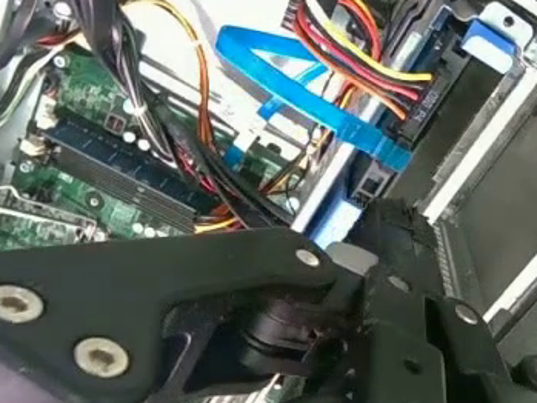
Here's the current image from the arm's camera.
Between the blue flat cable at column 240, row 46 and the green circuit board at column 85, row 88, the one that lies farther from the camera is the green circuit board.
